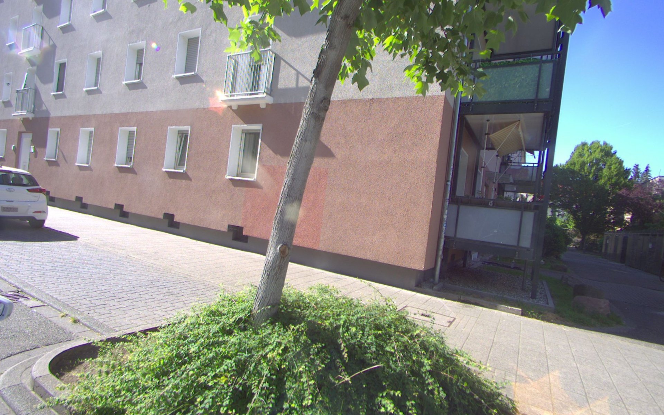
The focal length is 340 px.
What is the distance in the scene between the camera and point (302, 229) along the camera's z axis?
797 centimetres

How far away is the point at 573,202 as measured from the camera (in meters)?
40.7

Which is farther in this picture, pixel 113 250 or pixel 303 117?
pixel 113 250

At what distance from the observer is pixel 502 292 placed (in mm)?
7203

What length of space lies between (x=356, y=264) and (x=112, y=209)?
964 centimetres

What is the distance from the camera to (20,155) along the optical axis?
1668cm

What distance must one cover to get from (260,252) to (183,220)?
2.96m

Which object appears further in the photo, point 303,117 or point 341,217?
point 341,217

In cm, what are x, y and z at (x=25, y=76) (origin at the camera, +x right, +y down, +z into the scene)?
(-1477, -649, 1638)

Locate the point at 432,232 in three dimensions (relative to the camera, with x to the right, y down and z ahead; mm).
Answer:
(1972, 309, 6776)

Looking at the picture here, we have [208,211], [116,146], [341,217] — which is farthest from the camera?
[116,146]

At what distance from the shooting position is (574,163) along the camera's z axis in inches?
1644

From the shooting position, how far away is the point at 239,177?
962cm

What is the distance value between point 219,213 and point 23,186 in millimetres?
5519

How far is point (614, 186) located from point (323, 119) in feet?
162

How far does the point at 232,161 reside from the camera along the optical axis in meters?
9.41

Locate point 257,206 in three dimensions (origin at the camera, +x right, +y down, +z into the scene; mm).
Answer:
(-1943, -242, 8715)

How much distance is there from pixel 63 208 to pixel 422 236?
1526cm

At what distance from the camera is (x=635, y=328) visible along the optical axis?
6.11 meters

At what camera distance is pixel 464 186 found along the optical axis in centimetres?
936

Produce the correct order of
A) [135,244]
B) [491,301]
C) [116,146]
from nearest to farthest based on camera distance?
[491,301] < [135,244] < [116,146]

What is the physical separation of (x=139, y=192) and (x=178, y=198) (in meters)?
2.08

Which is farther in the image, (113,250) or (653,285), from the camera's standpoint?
(653,285)
